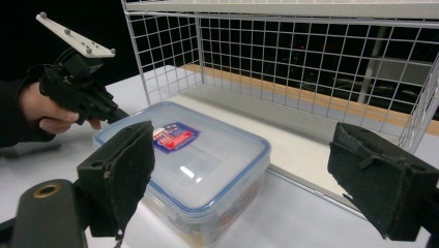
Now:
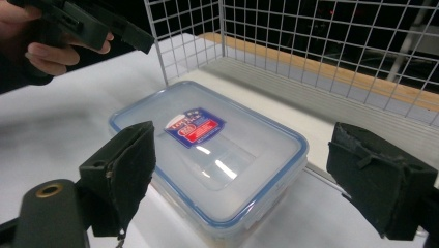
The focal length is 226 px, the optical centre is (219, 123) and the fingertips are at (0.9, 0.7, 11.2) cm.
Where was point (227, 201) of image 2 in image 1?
[199, 194]
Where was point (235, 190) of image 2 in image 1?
[206, 185]
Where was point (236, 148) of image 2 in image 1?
[208, 152]
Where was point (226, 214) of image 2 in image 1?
[198, 203]
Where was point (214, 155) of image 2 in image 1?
[189, 159]
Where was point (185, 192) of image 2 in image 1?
[163, 189]
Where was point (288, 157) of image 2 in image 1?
[253, 156]
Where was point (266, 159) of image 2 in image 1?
[234, 159]
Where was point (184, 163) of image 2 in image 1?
[163, 166]
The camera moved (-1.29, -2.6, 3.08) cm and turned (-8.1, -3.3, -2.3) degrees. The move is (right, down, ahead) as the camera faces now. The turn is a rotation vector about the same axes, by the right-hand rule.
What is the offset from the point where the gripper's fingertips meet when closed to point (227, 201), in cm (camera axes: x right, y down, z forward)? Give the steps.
In image 1: (199, 194)
Lens distortion: small
Without the rotation = (199, 194) rotated by (8.1, 3.3, 2.3) degrees = (210, 159)
Disparity in y = 159 - 201 = -42 px
Pixels from centre = 159 - 123 = 36 px
Depth = (focal length · move down - pixels from centre · move ahead) / disparity = (226 · (-2.6) - 36 · 3.08) / (-42) = (-587.6 - 110.88) / (-42) = -698.48 / (-42) = 16.6 cm
Right of the camera = (x - centre x) · depth / focal length = (227 - 219) · 16.6 / 226 = 0.6 cm
Down from the camera = (y - centre y) · depth / focal length = (201 - 123) · 16.6 / 226 = 5.7 cm
From the fingertips = (right, down, depth) - fingertips = (0.6, 5.7, 16.6) - (0.9, 0.7, 11.2) = (-0.3, 5.0, 5.4) cm
Would the fingertips close on that exact spot? no
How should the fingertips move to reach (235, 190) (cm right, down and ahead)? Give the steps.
In image 1: (206, 185)
Lens distortion: small
Without the rotation = (206, 185) rotated by (8.1, 3.3, 2.3) degrees = (217, 151)
Disparity in y = 151 - 190 = -39 px
Pixels from centre = 151 - 123 = 28 px
Depth = (focal length · move down - pixels from centre · move ahead) / disparity = (226 · (-2.6) - 28 · 3.08) / (-39) = (-587.6 - 86.24) / (-39) = -673.84 / (-39) = 17.3 cm
Right of the camera = (x - centre x) · depth / focal length = (235 - 219) · 17.3 / 226 = 1.2 cm
Down from the camera = (y - centre y) · depth / focal length = (190 - 123) · 17.3 / 226 = 5.1 cm
From the fingertips = (right, down, depth) - fingertips = (1.2, 5.1, 17.3) - (0.9, 0.7, 11.2) = (0.3, 4.4, 6.1) cm
Would the fingertips close on that exact spot? no
